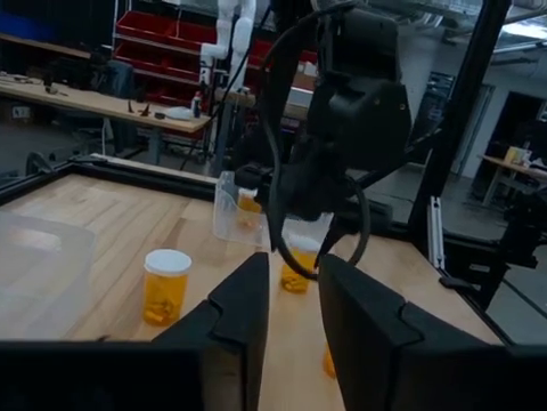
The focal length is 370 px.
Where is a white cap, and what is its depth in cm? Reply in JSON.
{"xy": [166, 262], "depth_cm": 36.5}
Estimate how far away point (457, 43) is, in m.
4.748
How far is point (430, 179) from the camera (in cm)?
74.6
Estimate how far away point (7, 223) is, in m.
0.354
